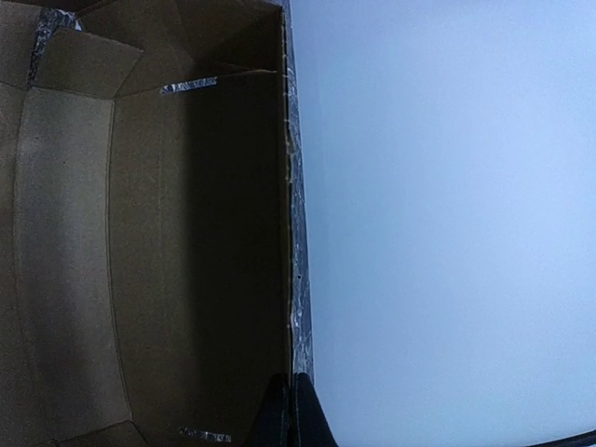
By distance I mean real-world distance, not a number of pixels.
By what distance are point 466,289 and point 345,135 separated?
388 mm

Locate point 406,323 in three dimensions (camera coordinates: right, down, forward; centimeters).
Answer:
(23.4, 19.8, 58.9)

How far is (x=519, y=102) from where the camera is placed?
501 mm

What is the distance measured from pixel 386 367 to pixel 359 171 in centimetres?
40.7

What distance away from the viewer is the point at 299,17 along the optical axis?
24.33 inches

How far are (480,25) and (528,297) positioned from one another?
0.58 m

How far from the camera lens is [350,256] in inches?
24.22

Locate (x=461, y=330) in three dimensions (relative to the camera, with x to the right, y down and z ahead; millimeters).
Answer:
(348, 214, 557)

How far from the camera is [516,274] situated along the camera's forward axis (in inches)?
20.52

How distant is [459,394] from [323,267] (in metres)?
0.42

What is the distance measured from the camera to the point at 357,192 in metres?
0.61

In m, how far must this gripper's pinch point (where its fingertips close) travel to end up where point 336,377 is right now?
0.61

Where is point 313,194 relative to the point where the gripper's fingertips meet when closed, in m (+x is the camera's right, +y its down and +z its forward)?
(0.047, -0.112, 0.535)

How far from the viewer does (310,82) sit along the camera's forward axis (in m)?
0.62

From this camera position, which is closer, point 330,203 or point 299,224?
point 299,224

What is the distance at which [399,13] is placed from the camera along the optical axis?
56.0 centimetres

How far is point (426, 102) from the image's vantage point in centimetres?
55.9

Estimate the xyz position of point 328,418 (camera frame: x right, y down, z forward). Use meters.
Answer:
(0.090, 0.448, 0.641)

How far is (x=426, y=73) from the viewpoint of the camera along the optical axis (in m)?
0.56

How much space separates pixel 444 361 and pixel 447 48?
65.0 centimetres

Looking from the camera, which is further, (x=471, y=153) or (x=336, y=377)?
(x=336, y=377)

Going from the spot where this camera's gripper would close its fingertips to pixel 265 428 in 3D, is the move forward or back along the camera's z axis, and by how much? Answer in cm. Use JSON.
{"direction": "back", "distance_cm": 3.1}

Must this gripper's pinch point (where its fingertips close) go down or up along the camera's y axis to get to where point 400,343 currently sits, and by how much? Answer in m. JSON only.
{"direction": "down", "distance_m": 0.190}

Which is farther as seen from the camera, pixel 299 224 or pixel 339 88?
pixel 339 88

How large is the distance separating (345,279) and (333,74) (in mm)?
421
